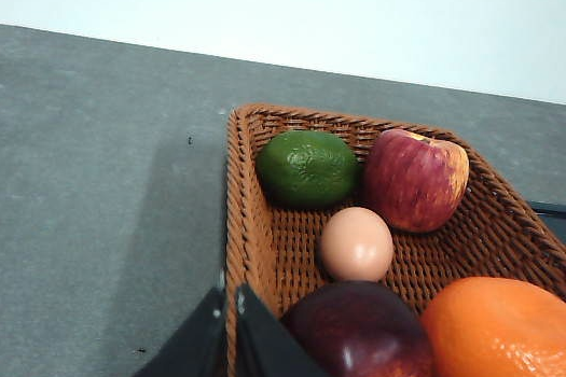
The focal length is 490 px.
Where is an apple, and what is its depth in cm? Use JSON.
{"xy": [416, 172], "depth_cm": 33.3}
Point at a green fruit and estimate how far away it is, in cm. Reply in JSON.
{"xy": [308, 169], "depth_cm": 34.7}
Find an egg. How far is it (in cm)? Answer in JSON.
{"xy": [356, 242], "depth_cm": 29.1}
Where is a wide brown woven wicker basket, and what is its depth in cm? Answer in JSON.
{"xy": [495, 236], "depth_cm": 32.6}
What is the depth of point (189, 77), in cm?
63.1
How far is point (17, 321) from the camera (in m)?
0.262
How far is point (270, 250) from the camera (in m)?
0.316
